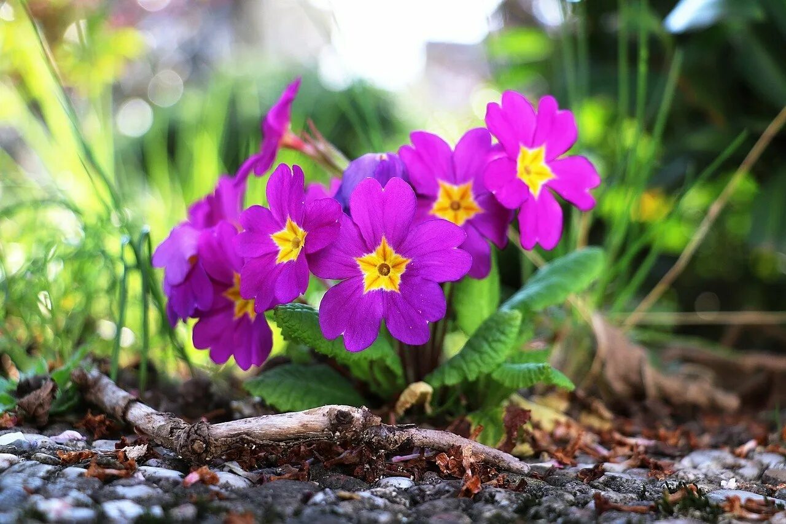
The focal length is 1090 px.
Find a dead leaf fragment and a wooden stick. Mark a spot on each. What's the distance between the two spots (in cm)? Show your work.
Dead leaf fragment: at (647, 378), depth: about 30.4 cm
Wooden stick: at (277, 428), depth: about 20.4 cm
Offset across the image: about 9.2 cm
Depth offset = 30.4 - 20.4 = 10.0 cm
Straight-line distance = sqrt(offset across the image^2 + depth offset^2) = sqrt(9.2^2 + 10.0^2) = 13.6 cm
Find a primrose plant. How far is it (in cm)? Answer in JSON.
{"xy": [388, 263], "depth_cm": 21.4}
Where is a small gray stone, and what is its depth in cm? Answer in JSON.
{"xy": [732, 492], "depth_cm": 20.8}
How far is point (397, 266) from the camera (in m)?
0.213
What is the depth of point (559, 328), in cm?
31.2
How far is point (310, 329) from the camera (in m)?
0.218
